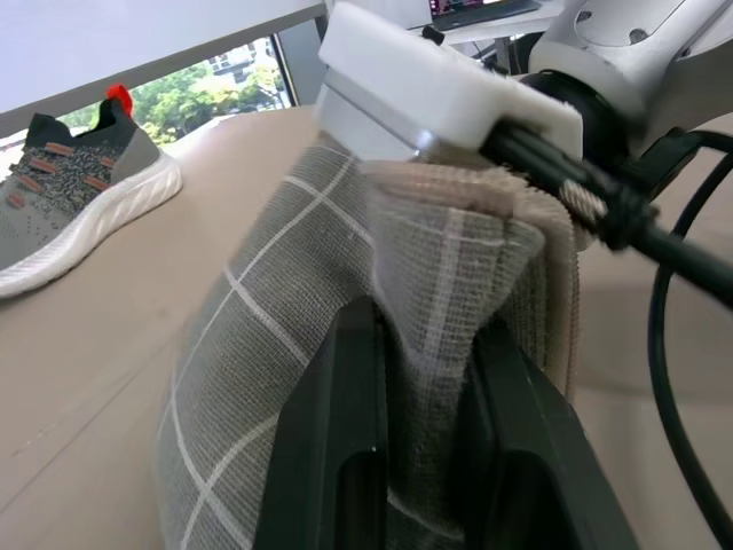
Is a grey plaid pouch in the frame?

yep

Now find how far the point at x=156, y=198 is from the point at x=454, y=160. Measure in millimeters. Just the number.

424

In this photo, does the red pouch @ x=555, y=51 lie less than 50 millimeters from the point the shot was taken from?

not in frame

